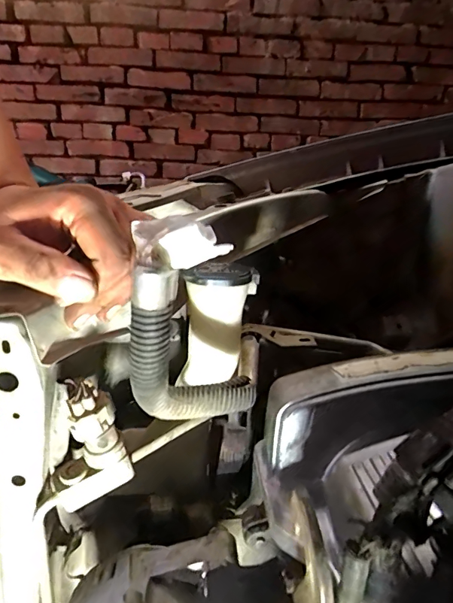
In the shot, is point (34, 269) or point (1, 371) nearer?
point (34, 269)

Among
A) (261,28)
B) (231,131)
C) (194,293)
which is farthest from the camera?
(231,131)

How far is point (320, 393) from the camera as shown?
9.53 inches

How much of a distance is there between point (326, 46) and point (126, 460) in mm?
1616

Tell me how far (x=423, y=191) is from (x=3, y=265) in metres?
0.455

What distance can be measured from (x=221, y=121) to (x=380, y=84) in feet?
2.016

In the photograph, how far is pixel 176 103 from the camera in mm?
1611

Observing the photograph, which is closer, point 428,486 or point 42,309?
point 428,486

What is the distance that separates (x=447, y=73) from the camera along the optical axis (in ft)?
4.934

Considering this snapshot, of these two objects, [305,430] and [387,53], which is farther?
[387,53]

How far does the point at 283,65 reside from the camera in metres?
1.530

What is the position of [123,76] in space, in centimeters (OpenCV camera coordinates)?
(-37.8, -82.4, 158.7)

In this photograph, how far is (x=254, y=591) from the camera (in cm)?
25.8

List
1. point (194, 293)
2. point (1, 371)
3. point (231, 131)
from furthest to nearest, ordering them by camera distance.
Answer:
point (231, 131) > point (194, 293) > point (1, 371)

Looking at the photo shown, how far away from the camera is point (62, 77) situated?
1.559m

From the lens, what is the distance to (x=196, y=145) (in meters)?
1.679

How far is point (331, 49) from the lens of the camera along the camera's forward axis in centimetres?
152.6

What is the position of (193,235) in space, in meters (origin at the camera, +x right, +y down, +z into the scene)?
(-0.016, -0.031, 0.207)

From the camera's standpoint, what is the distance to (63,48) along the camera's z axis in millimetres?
1524

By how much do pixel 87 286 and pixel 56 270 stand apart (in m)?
0.019

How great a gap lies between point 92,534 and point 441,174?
0.514 metres

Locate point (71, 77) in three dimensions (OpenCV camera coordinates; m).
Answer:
(-0.554, -0.802, 1.554)

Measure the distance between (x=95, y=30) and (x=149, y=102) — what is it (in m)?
0.288
